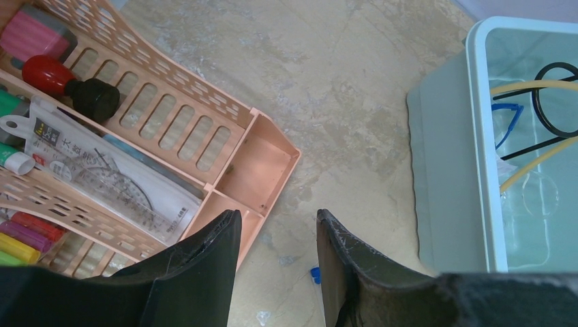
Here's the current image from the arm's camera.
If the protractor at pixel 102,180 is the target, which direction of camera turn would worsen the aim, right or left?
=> right
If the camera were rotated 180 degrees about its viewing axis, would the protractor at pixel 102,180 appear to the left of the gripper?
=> no
